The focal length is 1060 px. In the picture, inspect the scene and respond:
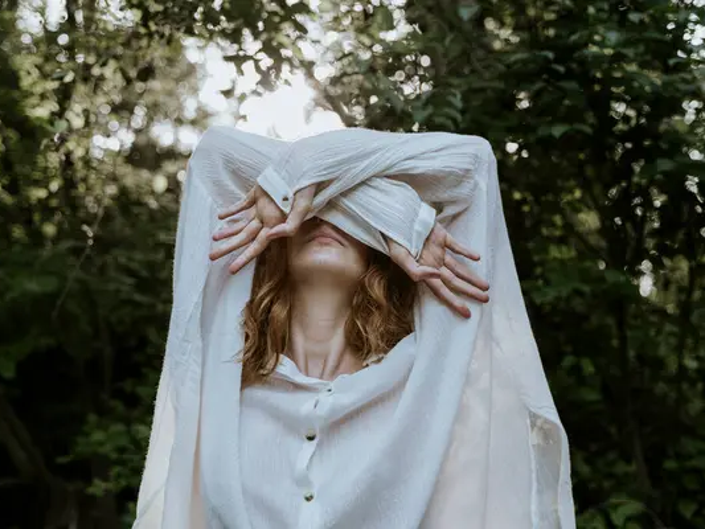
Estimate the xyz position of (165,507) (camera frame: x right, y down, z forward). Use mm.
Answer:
(-315, 409, 1787)

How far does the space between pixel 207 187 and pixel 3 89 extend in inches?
84.7

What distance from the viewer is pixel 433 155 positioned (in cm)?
184

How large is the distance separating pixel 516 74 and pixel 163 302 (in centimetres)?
151

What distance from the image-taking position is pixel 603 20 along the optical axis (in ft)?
10.1

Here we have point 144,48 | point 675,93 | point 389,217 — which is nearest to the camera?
point 389,217

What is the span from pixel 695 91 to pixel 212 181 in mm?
1776

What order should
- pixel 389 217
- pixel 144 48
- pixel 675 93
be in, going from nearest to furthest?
pixel 389 217
pixel 675 93
pixel 144 48

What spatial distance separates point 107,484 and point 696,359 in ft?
6.35

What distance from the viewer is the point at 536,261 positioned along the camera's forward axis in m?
3.28

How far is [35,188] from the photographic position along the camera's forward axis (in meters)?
3.84

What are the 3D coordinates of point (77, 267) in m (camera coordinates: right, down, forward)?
(-0.94, 0.01, 3.60)

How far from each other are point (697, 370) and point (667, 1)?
3.69 feet

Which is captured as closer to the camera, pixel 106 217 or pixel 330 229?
pixel 330 229

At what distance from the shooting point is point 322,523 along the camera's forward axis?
5.55 ft

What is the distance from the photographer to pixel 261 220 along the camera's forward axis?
1.84 meters

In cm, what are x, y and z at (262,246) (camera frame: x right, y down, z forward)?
(-15, -3, 182)

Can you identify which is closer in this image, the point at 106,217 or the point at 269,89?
the point at 269,89

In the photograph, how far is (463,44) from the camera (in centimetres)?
316

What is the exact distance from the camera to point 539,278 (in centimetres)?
325

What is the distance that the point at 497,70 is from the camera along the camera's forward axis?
321 cm

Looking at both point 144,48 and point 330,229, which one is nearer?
point 330,229

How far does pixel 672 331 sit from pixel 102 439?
1890mm
